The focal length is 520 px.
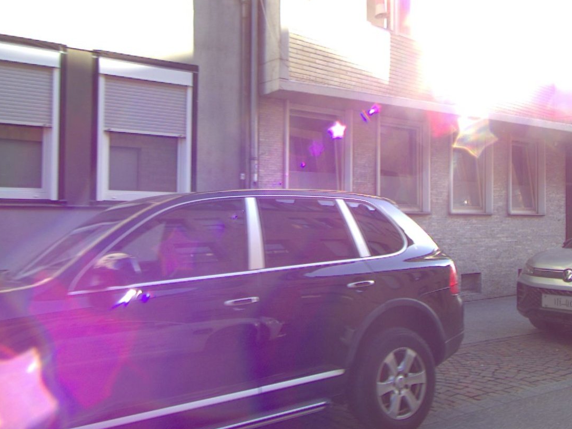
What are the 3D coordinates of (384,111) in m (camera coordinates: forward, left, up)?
(8.49, -1.58, 1.61)

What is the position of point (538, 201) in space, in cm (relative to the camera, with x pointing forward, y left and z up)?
(1113, -522, 26)

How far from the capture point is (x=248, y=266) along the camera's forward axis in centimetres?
313

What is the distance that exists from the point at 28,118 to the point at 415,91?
613 cm

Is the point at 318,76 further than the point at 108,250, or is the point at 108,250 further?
the point at 318,76

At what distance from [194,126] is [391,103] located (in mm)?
3120

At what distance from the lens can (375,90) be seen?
759 centimetres

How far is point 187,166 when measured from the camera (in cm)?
641

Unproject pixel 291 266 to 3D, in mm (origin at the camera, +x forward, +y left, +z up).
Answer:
(3341, -34, -317)

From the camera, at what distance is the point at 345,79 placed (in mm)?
7691

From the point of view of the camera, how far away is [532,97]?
10544 mm

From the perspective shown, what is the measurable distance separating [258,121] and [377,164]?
2300 mm

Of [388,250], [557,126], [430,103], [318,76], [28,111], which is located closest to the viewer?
[388,250]

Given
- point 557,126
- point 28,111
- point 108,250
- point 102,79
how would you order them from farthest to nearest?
point 557,126 → point 102,79 → point 28,111 → point 108,250

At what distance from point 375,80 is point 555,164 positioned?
5.64 meters

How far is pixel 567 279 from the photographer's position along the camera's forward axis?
21.4 feet

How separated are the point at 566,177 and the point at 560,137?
2.29m

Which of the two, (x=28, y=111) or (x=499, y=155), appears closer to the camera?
(x=28, y=111)

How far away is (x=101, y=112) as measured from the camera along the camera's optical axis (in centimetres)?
580

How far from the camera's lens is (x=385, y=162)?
1013 cm

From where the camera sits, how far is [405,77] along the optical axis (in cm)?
864

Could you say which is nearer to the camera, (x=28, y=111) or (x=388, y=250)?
(x=388, y=250)

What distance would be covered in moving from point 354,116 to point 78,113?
4.14 metres
